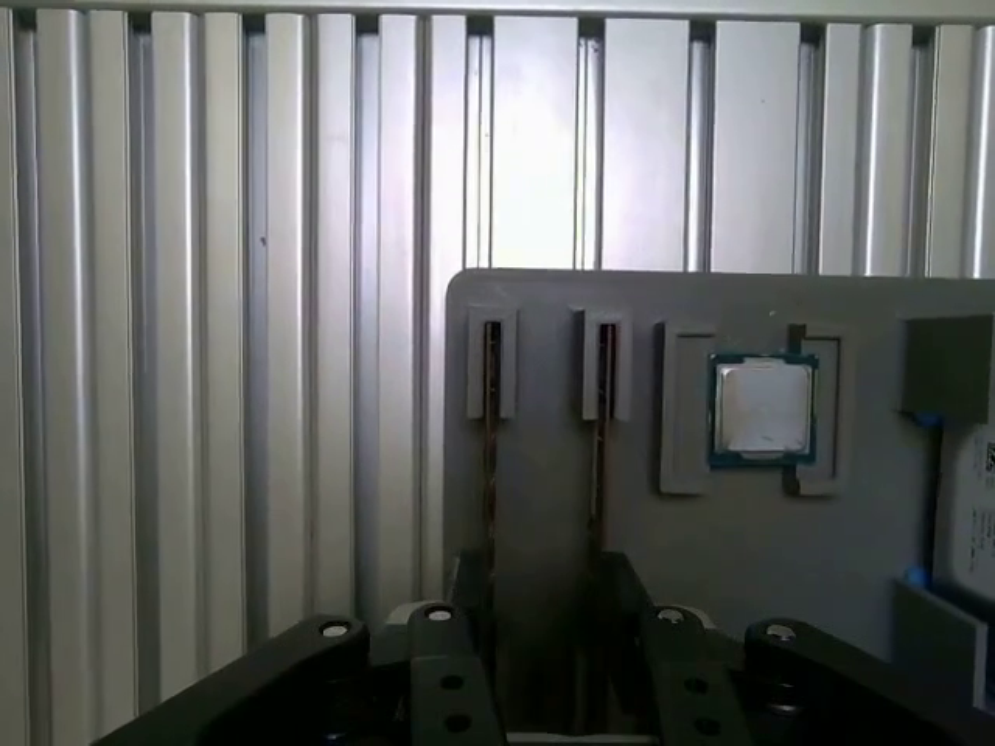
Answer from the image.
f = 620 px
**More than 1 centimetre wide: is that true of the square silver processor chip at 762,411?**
yes

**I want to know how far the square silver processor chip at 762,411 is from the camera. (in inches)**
~7.9 inches

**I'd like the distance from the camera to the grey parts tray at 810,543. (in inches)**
~8.5 inches

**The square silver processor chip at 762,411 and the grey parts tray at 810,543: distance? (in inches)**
~2.2 inches

